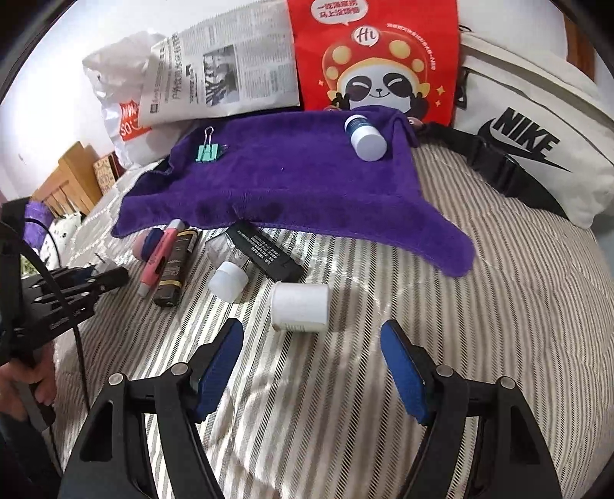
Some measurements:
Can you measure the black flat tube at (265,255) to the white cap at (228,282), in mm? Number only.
33

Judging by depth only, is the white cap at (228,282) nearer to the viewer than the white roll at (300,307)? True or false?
false

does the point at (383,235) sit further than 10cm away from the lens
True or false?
true

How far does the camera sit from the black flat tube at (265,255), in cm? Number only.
16.7

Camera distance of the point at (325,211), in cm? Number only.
16.8

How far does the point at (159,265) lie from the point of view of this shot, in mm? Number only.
182

